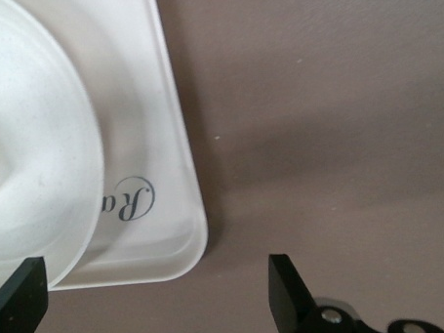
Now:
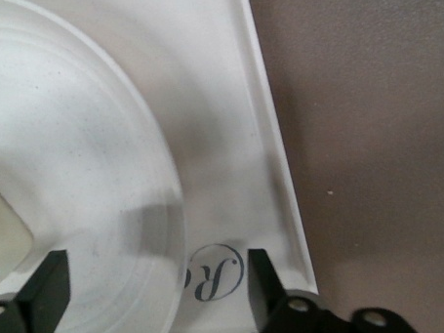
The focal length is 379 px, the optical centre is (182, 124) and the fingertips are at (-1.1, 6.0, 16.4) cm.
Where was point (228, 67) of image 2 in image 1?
[141, 40]
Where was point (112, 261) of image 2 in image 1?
[54, 189]
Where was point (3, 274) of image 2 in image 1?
out of view
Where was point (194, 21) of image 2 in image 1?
[115, 2]
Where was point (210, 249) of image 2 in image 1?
[129, 180]
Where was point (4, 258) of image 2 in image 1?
out of view
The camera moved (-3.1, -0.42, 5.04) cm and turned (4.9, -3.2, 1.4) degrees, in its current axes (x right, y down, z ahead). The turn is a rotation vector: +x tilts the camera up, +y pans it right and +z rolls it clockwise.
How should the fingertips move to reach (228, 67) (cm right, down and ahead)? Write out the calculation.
In image 1: (141, 40)
Lens distortion: small
Corrected for the turn = (141, 40) rotated by (-4.9, 3.2, -1.4) degrees = (161, 75)
Disparity in x = 161 - 228 = -67 px
Pixels from centre = 161 - 182 = -21 px
Depth = (focal length × move right - pixels from centre × move ahead) / disparity = (379 × (-3.1) - (-21) × 5.04) / (-67) = (-1174.9 - (-105.84)) / (-67) = -1069.06 / (-67) = 16.0 cm
Right of the camera = (x - centre x) × depth / focal length = (228 - 182) × 16.0 / 379 = 1.9 cm
Down from the camera = (y - centre y) × depth / focal length = (67 - 124) × 16.0 / 379 = -2.4 cm
Offset = (right, down, depth) - fingertips = (1.9, -2.4, 16.0) - (-1.1, 6.0, 16.4) = (3.0, -8.4, -0.4) cm
Would closing now pinch that exact spot? no
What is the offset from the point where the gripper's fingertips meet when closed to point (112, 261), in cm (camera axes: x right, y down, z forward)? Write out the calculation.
In image 1: (54, 189)
Lens distortion: small
Corrected for the turn = (54, 189) rotated by (-4.9, 3.2, -1.4) degrees = (77, 224)
Disparity in y = 224 - 261 = -37 px
Pixels from centre = 224 - 124 = 100 px
Depth = (focal length × move down - pixels from centre × move ahead) / disparity = (379 × (-0.42) - 100 × 5.04) / (-37) = (-159.18 - 504) / (-37) = -663.18 / (-37) = 17.9 cm
Right of the camera = (x - centre x) × depth / focal length = (112 - 182) × 17.9 / 379 = -3.3 cm
Down from the camera = (y - centre y) × depth / focal length = (261 - 124) × 17.9 / 379 = 6.5 cm
Offset = (right, down, depth) - fingertips = (-3.3, 6.5, 17.9) - (-1.1, 6.0, 16.4) = (-2.2, 0.5, 1.5) cm
Would closing now pinch that exact spot? maybe
